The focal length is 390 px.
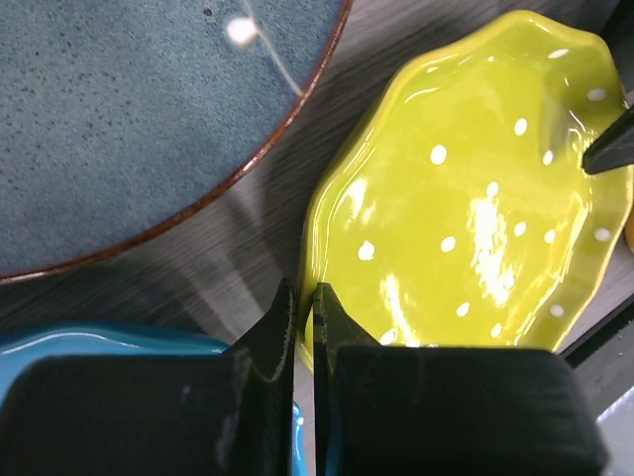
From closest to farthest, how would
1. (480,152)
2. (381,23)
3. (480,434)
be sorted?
(480,434), (381,23), (480,152)

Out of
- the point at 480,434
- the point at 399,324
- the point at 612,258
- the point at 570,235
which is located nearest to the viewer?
the point at 480,434

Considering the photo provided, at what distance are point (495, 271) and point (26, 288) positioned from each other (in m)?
0.208

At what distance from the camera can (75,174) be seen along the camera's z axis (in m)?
0.109

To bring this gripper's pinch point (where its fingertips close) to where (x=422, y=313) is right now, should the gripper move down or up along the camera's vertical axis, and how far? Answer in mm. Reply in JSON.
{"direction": "down", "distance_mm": 19}

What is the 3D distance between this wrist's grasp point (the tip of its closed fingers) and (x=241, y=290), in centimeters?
3.2

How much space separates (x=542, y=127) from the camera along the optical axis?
7.03 inches

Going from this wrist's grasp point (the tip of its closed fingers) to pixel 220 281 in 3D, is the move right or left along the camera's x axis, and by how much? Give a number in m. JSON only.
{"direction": "left", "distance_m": 0.036}

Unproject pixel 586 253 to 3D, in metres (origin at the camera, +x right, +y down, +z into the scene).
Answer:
(0.153, 0.008, 0.218)

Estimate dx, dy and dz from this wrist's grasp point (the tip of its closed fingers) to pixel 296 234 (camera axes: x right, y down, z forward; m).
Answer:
(-0.006, -0.021, 0.015)

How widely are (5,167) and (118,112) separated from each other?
3.3 cm

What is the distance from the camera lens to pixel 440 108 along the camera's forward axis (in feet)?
0.502

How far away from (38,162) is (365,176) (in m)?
0.106

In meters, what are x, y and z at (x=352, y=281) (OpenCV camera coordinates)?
(0.015, 0.018, 0.170)

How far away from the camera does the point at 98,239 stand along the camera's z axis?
109 mm

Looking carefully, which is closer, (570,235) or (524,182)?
(524,182)

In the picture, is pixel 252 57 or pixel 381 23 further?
pixel 381 23

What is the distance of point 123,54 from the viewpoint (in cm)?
10.7

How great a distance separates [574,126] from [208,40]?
0.171 m

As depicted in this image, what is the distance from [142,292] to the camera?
144 mm

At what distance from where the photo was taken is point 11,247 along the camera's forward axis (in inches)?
4.02

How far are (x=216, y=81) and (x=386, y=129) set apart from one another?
65 mm

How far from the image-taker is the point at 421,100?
0.486 ft

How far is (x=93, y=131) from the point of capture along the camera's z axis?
0.109m

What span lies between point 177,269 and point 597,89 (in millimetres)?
195

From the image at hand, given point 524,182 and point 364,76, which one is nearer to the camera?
point 364,76

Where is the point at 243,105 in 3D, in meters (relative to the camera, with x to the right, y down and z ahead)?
(-0.022, -0.040, 0.115)
